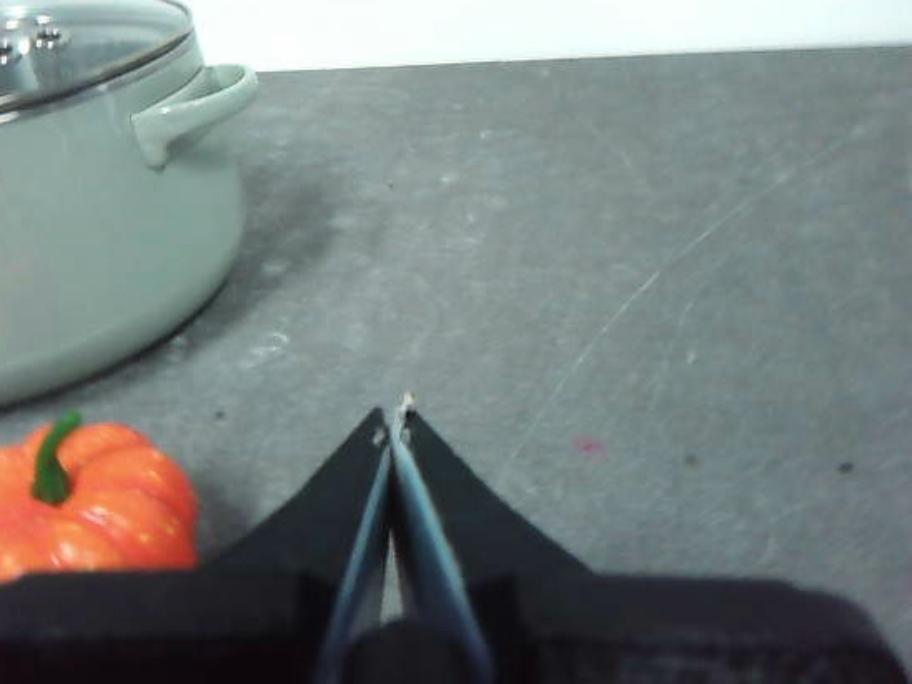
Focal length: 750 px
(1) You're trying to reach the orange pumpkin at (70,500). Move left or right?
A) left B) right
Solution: A
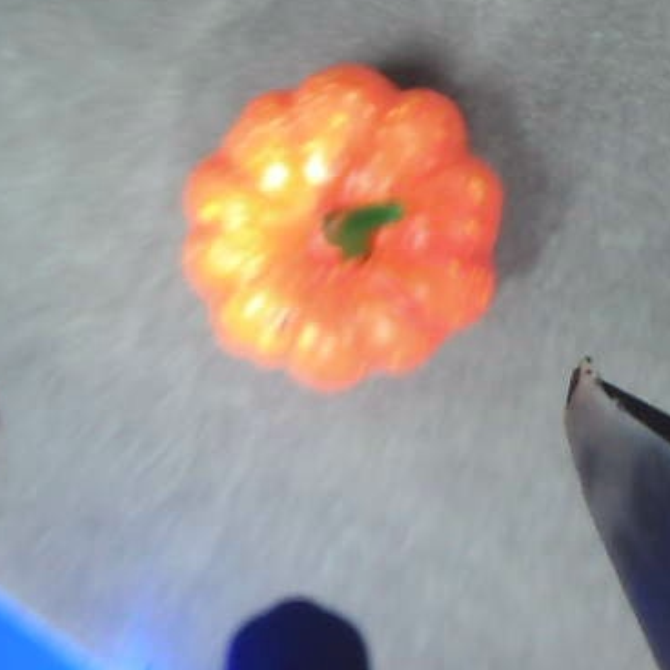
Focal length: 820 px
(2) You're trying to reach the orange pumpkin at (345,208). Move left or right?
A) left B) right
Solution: B
